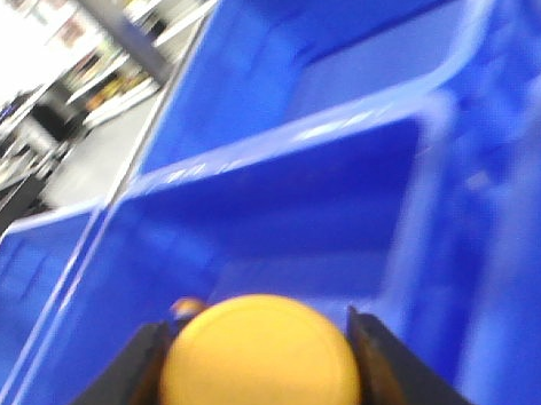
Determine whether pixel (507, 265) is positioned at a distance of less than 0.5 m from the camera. Yes
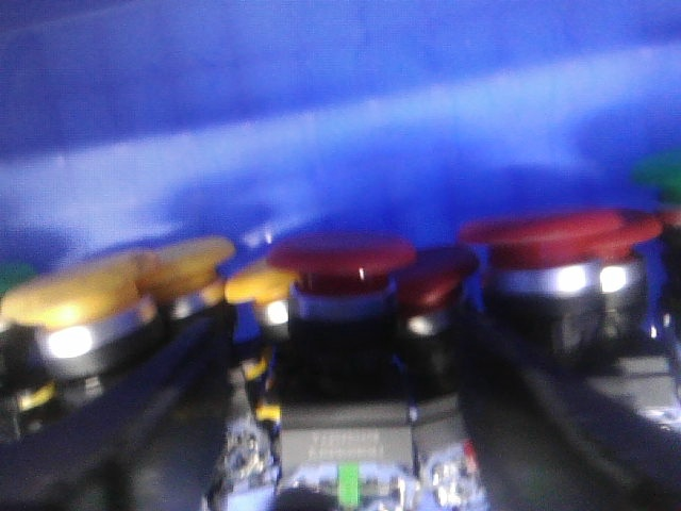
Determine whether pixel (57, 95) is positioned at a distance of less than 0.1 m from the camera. No
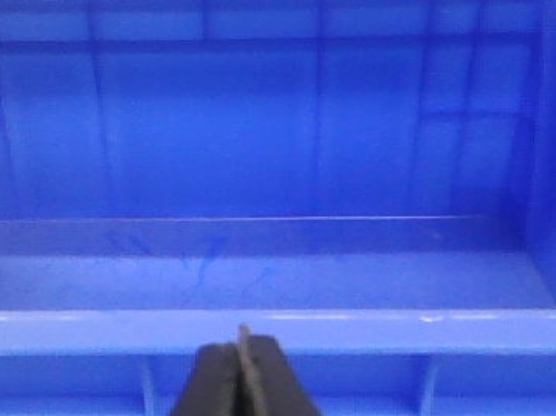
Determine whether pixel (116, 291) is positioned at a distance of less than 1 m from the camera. Yes
